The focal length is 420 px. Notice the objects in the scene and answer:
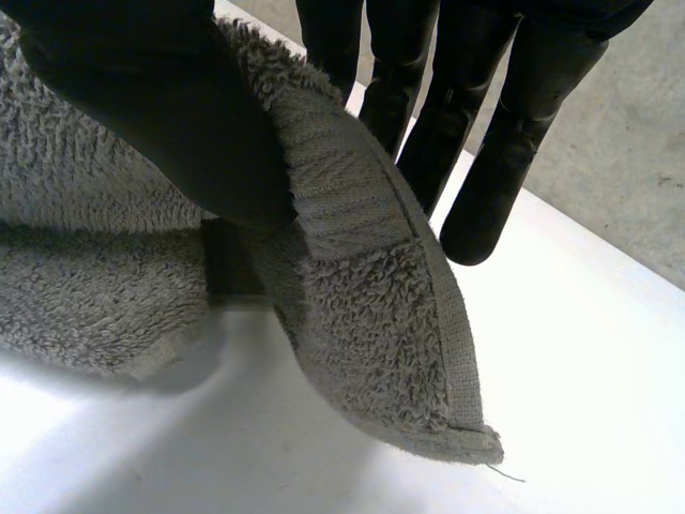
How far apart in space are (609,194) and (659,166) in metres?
0.066

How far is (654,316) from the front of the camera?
0.506 meters

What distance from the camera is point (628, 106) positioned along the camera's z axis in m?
0.554

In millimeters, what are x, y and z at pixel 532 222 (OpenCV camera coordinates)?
(261, -42, 566)

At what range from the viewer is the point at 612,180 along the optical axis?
1.936 ft

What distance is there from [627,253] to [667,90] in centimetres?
22.1

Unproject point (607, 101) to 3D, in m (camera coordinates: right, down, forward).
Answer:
(0.363, -0.206, 0.564)

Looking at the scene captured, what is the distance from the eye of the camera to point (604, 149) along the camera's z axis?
0.583 m

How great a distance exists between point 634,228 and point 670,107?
16.3cm

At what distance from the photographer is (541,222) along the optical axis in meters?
0.574

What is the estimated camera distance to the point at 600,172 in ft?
1.951

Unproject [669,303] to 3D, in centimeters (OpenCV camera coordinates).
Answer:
(42.9, 6.5, 54.2)

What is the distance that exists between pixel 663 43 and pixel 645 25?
31 mm

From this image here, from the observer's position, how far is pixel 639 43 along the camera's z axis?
52.8cm

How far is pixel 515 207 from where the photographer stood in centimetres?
58.0

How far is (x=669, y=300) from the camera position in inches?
21.62
